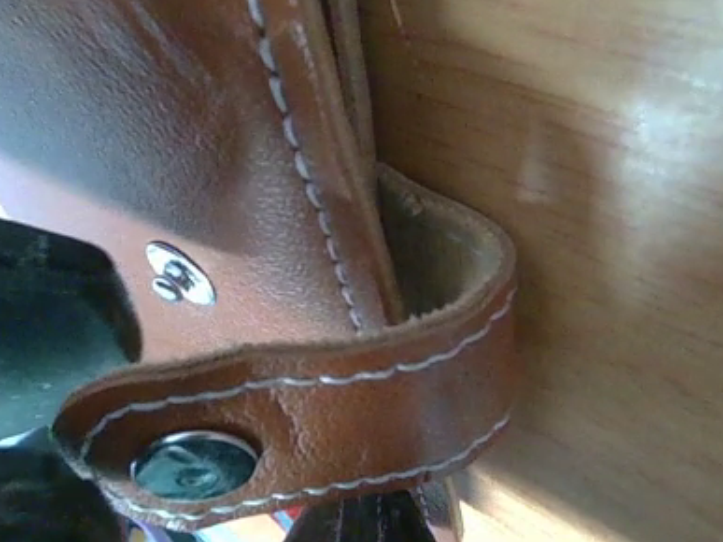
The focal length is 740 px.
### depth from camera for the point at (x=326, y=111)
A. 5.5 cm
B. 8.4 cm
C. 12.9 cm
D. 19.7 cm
A

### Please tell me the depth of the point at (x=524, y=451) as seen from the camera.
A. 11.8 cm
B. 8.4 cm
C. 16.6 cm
B

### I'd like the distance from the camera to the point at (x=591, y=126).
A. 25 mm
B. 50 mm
B

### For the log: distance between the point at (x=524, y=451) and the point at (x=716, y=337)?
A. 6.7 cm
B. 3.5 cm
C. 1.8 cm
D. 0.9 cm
B

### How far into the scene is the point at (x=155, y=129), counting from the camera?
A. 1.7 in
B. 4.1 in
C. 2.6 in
C

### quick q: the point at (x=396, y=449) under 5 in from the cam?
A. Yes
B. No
A

